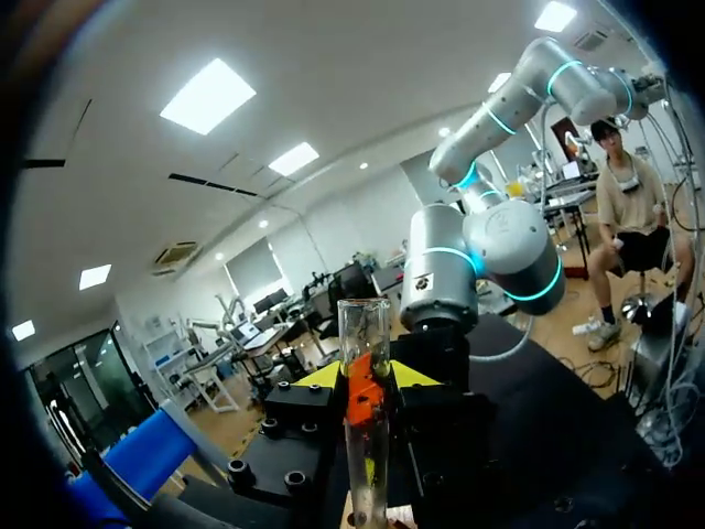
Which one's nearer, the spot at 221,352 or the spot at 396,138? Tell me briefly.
The spot at 221,352 is in front.
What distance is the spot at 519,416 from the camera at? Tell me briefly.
Estimated at 26cm.
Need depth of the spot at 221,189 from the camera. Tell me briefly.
About 245cm.
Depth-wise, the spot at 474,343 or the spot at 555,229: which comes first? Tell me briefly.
It's the spot at 474,343.
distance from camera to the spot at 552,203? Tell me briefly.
168cm or so.
